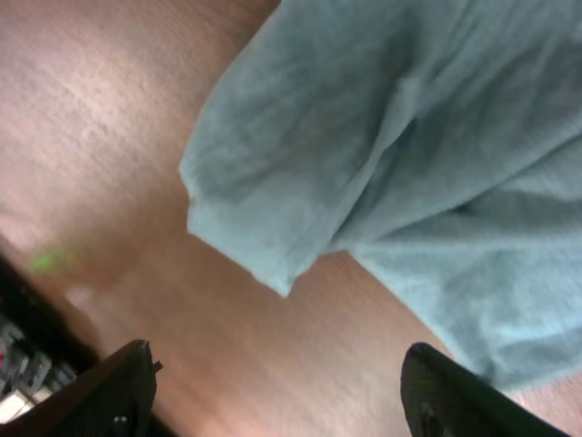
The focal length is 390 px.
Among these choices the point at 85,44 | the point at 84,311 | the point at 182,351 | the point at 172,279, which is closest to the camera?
the point at 85,44

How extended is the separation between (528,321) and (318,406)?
15.3cm

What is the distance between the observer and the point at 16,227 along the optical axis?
0.34 m

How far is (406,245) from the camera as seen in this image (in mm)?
184

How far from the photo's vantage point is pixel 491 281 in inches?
8.43

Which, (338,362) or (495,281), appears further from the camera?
(338,362)

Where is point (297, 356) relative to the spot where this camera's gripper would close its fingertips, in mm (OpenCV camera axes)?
(8, 62, 183)

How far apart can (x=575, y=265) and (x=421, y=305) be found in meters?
0.08

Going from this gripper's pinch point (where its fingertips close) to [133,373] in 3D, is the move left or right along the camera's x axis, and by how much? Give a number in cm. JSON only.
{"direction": "left", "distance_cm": 3.0}

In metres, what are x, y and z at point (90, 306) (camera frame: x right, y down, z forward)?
(-0.179, 0.078, 0.343)

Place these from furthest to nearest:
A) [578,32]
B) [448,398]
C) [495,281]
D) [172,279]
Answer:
[172,279] → [495,281] → [578,32] → [448,398]

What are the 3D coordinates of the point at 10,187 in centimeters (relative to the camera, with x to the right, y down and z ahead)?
(-24.3, -2.7, 33.0)

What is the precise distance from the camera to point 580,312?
0.667 feet

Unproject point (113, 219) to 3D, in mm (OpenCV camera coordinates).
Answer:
(-137, 0, 298)

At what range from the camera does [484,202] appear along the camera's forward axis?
177 mm

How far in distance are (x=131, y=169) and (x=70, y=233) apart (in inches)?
3.76

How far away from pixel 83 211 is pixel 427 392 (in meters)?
0.30

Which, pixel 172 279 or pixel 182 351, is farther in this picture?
pixel 182 351

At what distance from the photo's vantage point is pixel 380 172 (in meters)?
0.18

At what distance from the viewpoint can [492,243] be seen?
6.92 inches

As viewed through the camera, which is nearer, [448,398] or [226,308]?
[448,398]

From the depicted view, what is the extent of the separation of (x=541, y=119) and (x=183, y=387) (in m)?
0.32

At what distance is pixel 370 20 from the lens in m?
0.19

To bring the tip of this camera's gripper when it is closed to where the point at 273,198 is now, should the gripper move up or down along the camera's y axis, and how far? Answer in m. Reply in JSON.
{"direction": "up", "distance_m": 0.044}

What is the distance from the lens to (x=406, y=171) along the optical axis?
18.0 centimetres

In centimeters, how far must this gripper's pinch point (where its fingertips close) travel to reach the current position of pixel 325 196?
10.0

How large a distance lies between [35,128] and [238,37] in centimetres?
18.8
